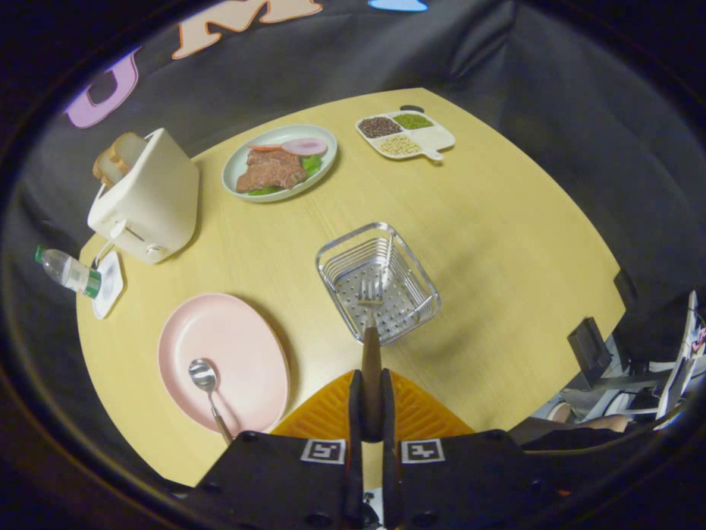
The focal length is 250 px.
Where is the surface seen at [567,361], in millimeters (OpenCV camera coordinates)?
(301, 155, 225)

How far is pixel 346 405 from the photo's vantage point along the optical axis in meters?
0.10

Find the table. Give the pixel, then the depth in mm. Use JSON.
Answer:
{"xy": [507, 244], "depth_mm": 312}

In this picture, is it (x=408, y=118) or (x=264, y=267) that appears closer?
(x=264, y=267)

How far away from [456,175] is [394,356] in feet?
1.13

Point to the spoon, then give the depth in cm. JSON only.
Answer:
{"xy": [208, 388], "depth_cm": 24.1}

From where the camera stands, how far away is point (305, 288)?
12.12 inches

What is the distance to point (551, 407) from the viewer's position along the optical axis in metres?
0.61

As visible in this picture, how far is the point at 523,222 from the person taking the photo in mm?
326

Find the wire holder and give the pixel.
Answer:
[377,282]

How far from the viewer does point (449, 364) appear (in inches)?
9.95

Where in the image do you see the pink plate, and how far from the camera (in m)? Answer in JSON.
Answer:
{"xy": [242, 350], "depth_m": 0.268}

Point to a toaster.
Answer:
(147, 198)

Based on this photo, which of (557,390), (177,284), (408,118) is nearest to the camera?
(557,390)

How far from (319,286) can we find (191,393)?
0.844ft

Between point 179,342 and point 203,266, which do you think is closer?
point 179,342

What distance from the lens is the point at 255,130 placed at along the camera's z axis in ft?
1.54

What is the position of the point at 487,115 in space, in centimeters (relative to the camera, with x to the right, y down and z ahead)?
(39.9, -54.4, 54.9)

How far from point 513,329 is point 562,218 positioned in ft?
0.89

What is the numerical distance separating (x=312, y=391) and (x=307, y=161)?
38.1 cm

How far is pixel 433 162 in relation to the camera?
1.280 feet

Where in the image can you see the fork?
[371,327]

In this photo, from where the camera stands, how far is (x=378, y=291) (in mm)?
287
